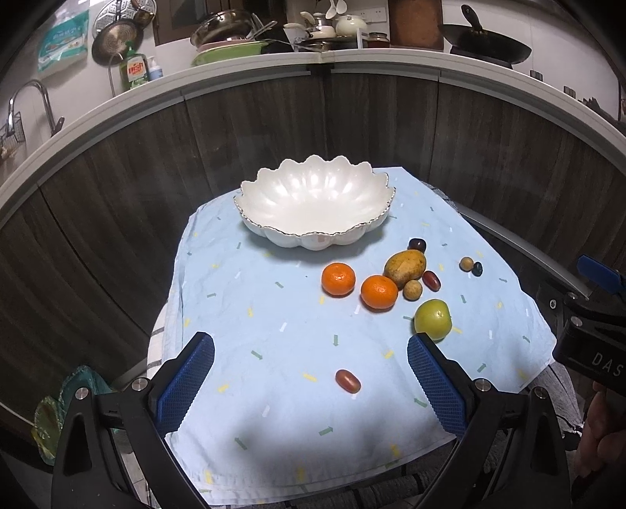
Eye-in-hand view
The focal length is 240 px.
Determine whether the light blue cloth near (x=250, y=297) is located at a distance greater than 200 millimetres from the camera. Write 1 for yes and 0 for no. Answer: 1
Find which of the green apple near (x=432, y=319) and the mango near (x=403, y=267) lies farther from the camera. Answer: The mango.
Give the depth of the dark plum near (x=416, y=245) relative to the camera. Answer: ~34.9 centimetres.
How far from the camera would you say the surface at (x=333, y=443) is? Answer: ~18.8 centimetres.
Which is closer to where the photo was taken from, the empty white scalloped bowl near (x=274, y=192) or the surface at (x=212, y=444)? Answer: The surface at (x=212, y=444).
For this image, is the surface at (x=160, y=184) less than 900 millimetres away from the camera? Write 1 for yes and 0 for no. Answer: 1
